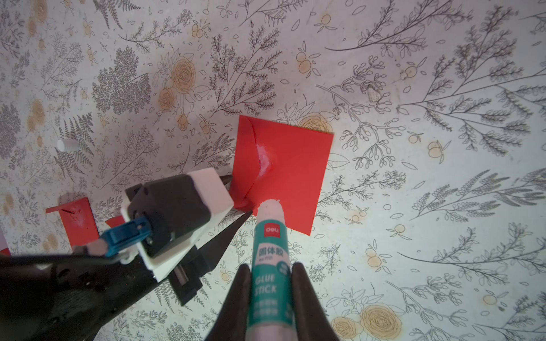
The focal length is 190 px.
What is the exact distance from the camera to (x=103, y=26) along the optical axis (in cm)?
29.0

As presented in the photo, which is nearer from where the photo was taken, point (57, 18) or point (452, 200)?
point (452, 200)

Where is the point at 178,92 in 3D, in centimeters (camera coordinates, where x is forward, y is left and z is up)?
(25.9, 12.4, 9.5)

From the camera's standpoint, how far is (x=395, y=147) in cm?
18.2

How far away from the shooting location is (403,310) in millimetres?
200

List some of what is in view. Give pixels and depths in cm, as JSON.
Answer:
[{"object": "small white cap", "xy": [66, 145], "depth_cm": 33.7}, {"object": "glue stick", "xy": [270, 250], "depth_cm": 9.0}]

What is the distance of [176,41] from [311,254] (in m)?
0.303

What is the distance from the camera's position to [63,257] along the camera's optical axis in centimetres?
11.9

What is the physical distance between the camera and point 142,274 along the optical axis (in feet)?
0.538

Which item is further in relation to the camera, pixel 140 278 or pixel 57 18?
pixel 57 18

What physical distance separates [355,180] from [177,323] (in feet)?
1.202

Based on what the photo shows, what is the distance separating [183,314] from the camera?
319 mm

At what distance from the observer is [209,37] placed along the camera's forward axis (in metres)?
0.232

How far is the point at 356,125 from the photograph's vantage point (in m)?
0.191

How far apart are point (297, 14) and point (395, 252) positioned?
24.8 centimetres

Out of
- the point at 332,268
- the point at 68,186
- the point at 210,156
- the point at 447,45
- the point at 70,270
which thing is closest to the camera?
the point at 70,270

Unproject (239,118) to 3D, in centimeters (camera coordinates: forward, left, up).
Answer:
(23.4, 3.7, 5.6)

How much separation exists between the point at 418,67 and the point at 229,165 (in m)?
0.216
